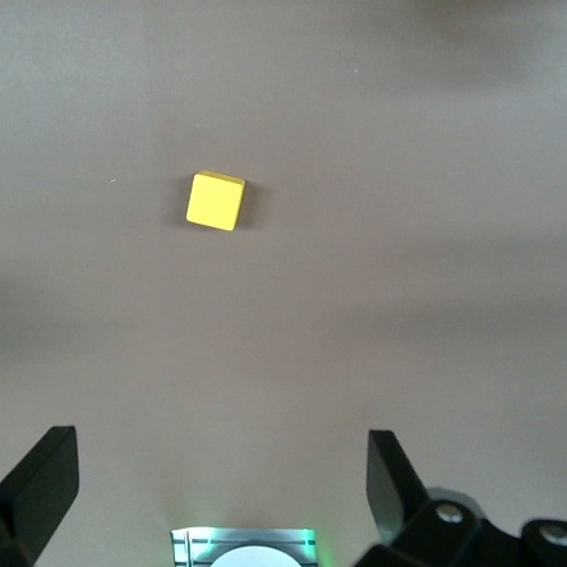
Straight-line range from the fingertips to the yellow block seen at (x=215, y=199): 14.5 in.
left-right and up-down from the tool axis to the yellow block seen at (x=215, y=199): 1.2 in to the left, 3.3 in up.
